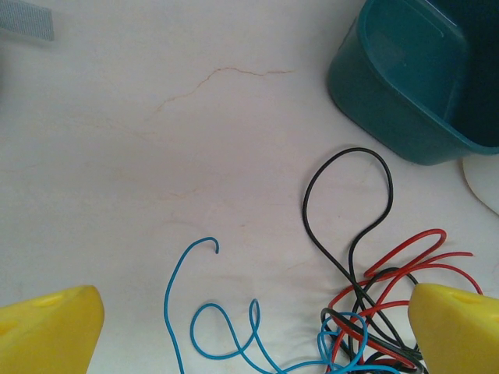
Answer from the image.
### Looking at this photo, what's the depth of the teal tray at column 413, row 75? No need to be exact.
323 mm

### What's the fingertip-to-target distance if the target is the faint hairline crack at column 221, row 69? No need to be exact.
204 mm

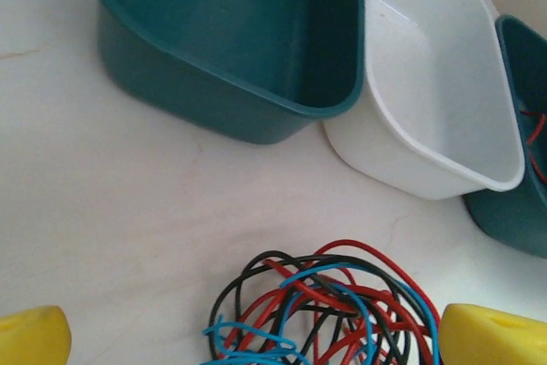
### Looking at this photo, what's the depth of the teal tray at column 247, row 50? No need to be exact.
279 mm

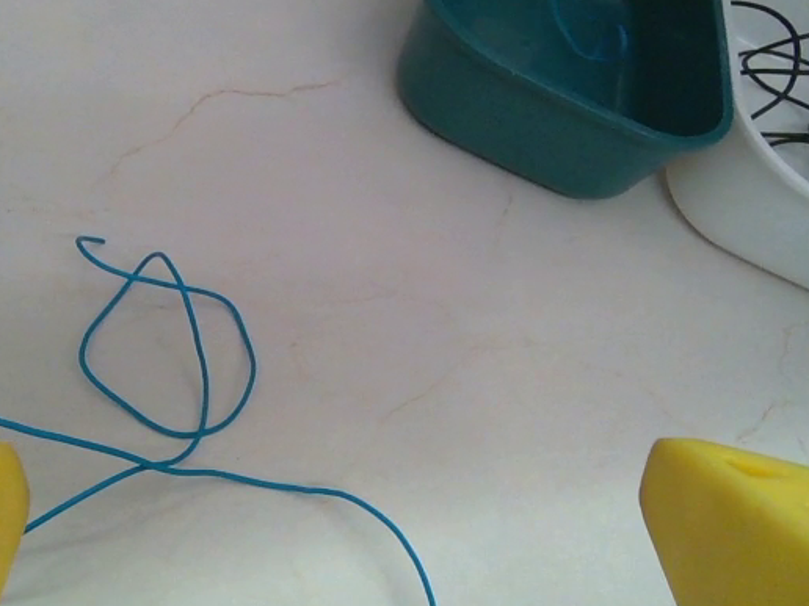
### Looking at this photo, what's the depth of the dark teal plastic tray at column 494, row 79? No need to be exact.
267 mm

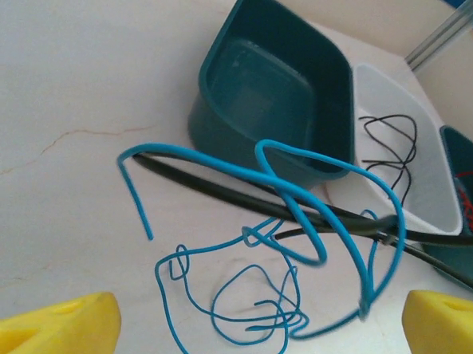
### Looking at this photo, what's the depth of the dark teal plastic tray at column 275, row 80? No need to be exact.
412 mm

